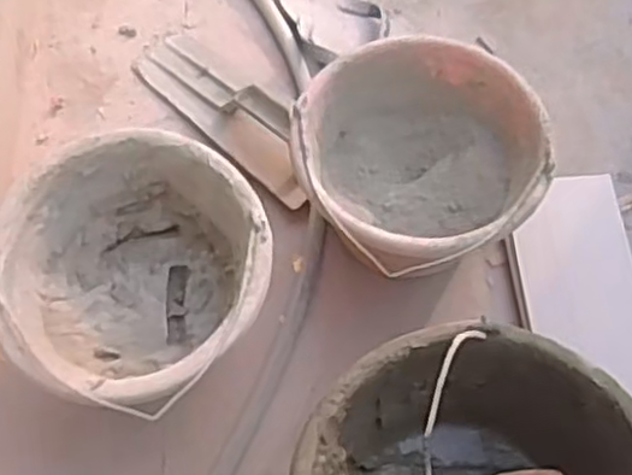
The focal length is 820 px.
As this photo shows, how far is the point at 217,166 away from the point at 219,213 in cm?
4.7

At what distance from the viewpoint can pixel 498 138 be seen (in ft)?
2.695

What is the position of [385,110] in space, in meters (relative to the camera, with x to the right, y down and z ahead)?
(0.077, -0.140, 0.905)

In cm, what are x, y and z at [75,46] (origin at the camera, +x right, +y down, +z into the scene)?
(-29.5, -23.4, 99.5)

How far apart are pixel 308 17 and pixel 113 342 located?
469 mm

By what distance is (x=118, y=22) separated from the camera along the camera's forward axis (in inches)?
39.99

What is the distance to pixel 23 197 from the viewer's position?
2.407ft

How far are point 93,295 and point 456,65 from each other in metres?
0.431

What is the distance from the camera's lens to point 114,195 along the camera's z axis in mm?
805

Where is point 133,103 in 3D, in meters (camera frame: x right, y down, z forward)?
(-0.216, -0.159, 0.963)

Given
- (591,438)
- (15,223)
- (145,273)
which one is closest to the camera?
(591,438)

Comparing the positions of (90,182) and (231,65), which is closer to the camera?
(90,182)

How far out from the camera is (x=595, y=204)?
86.9 centimetres

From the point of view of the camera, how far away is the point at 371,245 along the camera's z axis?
2.359 ft

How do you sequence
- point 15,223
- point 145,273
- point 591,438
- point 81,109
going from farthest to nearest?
point 81,109, point 145,273, point 15,223, point 591,438

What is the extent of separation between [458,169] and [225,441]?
0.368 meters

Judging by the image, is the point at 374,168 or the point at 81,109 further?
the point at 81,109

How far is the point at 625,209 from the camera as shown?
34.77 inches

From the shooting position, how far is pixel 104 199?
0.803m

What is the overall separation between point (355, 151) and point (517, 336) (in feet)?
0.946

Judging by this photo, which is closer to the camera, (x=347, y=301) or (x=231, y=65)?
(x=347, y=301)

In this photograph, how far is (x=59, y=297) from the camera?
788 millimetres

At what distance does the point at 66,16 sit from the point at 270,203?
37.1 centimetres
